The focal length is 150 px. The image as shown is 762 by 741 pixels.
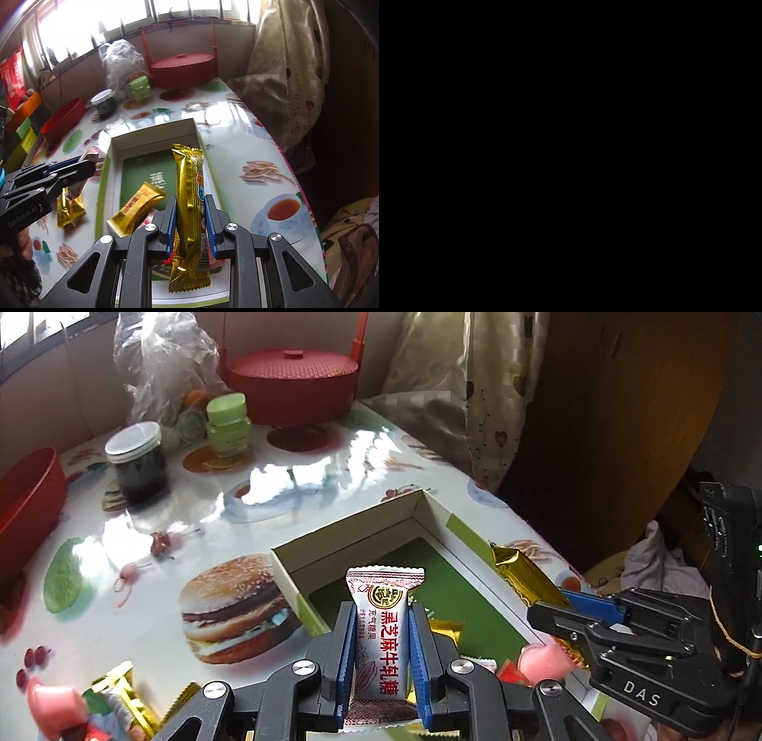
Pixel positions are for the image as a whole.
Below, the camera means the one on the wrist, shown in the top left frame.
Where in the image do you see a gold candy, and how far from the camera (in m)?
[137, 209], 0.157 m

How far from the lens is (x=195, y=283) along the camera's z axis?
83 millimetres

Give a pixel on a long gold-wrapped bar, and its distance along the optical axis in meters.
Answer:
[192,201], 0.105 meters

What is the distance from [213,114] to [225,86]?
0.17 m

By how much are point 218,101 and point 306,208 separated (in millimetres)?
282

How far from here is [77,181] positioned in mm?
111

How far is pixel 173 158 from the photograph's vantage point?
22.3cm

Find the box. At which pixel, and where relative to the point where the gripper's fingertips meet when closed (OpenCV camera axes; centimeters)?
(151, 132), offset (-6.2, -8.3, 10.4)

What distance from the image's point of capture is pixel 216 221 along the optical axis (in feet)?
0.27

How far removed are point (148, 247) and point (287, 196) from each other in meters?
0.18

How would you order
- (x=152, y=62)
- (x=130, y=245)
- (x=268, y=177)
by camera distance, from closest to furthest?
(x=130, y=245) → (x=268, y=177) → (x=152, y=62)

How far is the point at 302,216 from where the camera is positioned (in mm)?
136

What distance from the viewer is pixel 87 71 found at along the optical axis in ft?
1.43

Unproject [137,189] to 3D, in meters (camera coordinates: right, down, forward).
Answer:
(-0.073, 0.041, 0.196)

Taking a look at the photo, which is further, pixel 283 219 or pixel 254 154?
pixel 254 154

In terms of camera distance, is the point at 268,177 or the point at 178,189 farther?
the point at 268,177

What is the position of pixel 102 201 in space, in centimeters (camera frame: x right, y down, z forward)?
(-11.4, 5.3, 16.3)

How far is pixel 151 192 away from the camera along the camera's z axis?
6.86 inches

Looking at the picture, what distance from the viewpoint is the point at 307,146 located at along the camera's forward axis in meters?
0.51

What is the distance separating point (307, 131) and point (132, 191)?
59.5 cm
